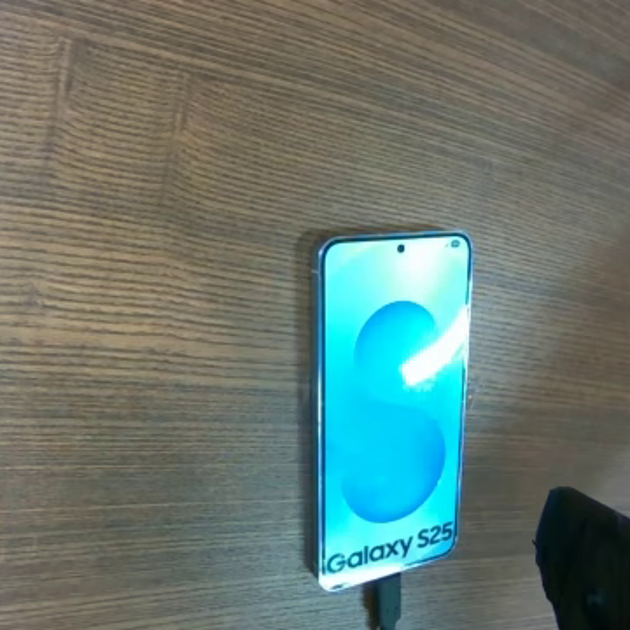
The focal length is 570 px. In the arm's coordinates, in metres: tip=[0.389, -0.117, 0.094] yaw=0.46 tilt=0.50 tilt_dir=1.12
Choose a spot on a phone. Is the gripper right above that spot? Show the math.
Phone: at (392, 277)
Going straight down, the gripper lands at: (140, 369)
Gap right in the picture: about 0.095 m
Gap up in the picture: about 0.030 m
Picture right, in the arm's axes = (cos(yaw), sin(yaw)) = (cos(0.46), sin(0.46)) = (0.896, 0.444)
Picture up, in the arm's axes = (-sin(yaw), cos(yaw)) = (-0.444, 0.896)
Move = gap right * picture right + gap up * picture up = 0.095 * (0.896, 0.444) + 0.030 * (-0.444, 0.896) = (0.072, 0.069) m
Target = tip + move = (0.389, -0.117) + (0.072, 0.069) = (0.461, -0.048) m
Length of the move = sqrt(0.072^2 + 0.069^2) = 0.100 m
Lined up (within 0.02 m)? 0.100 >= 0.02, so no
